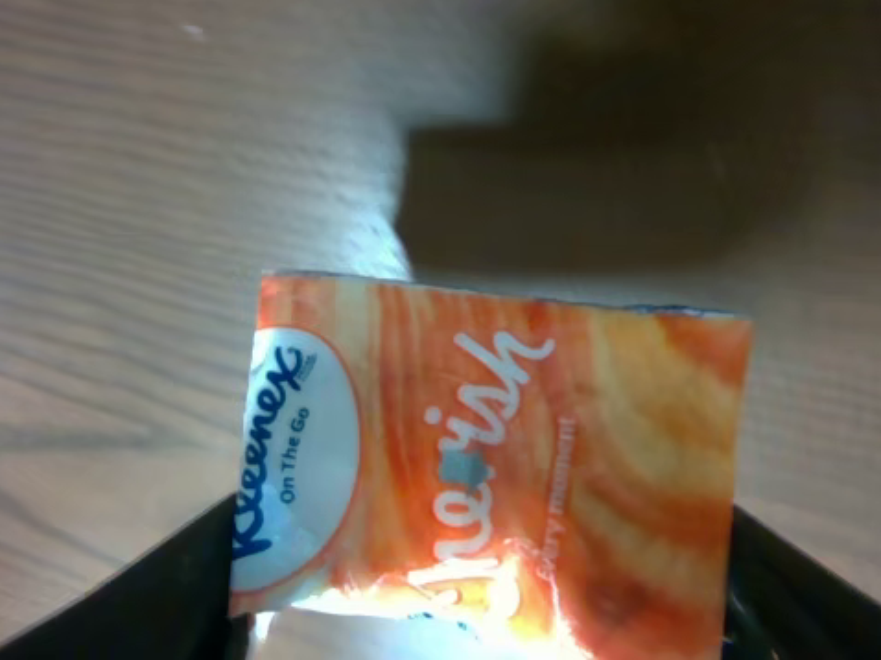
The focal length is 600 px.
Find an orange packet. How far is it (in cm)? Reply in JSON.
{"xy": [487, 482], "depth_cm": 7.0}
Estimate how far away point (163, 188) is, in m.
0.14
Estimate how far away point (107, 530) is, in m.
0.21
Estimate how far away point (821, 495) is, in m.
0.14
